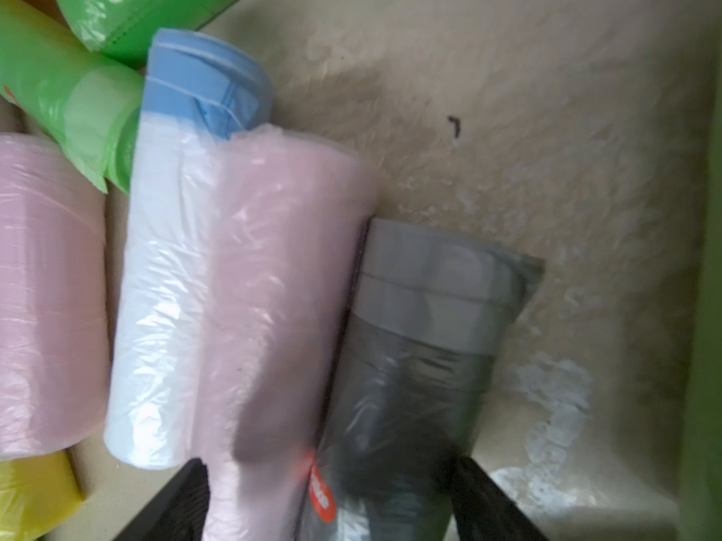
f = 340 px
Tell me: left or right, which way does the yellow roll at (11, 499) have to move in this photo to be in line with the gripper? right
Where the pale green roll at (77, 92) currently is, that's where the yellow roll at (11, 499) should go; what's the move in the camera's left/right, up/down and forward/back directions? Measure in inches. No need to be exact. right 3 / up 7 / back 2
